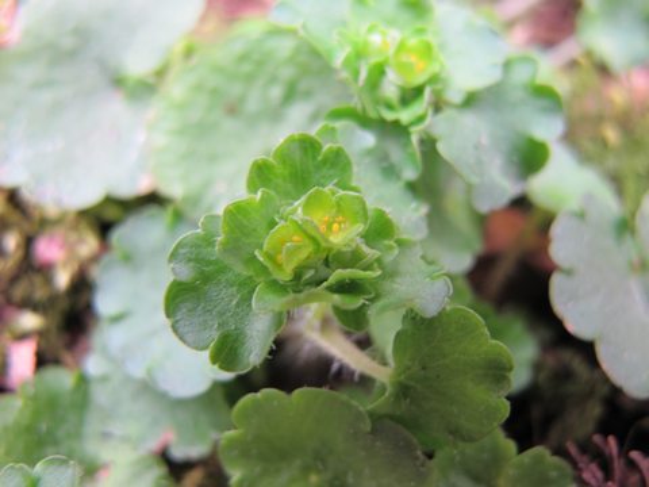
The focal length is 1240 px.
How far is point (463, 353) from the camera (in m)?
0.076
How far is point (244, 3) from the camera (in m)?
0.124
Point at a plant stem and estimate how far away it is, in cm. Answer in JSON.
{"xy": [340, 342], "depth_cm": 8.3}
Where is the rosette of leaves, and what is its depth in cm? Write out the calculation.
Location: (294, 259)
Edge pixels: (166, 299), (396, 226)
Size in pixels = √((396 - 166)² + (299 - 226)²) = 241 px
Physical size ≈ 1.5 cm
Depth = focal length · physical size / size in pixels = 1240 · 1.5 / 241 = 7.7 cm
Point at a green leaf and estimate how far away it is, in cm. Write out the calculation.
Location: (235, 112)
Edge pixels: (158, 181), (308, 46)
Size in pixels = √((308 - 158)² + (181 - 46)²) = 202 px
Physical size ≈ 1.5 cm
Depth = focal length · physical size / size in pixels = 1240 · 1.5 / 202 = 9.2 cm
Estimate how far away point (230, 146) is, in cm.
9.4
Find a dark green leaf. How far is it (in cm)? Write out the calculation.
Location: (145, 313)
Edge pixels: (126, 219), (168, 394)
Size in pixels = √((168 - 126)² + (394 - 219)²) = 180 px
Physical size ≈ 1.3 cm
Depth = focal length · physical size / size in pixels = 1240 · 1.3 / 180 = 9.0 cm
